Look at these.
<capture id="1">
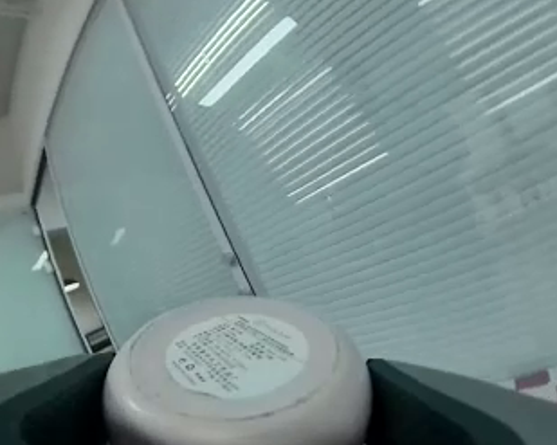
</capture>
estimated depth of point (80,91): 0.966 metres
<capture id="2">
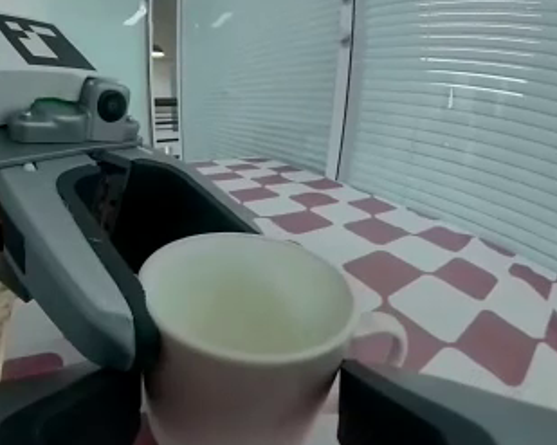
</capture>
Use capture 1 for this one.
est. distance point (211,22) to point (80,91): 0.814 metres
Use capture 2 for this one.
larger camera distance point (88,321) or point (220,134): point (220,134)
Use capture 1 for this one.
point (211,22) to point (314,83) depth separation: 0.083 metres
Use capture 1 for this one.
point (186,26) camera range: 0.622 metres
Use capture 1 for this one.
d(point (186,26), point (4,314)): 2.364 metres
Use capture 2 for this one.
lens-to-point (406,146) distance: 0.511 metres
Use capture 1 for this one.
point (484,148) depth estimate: 0.379 metres
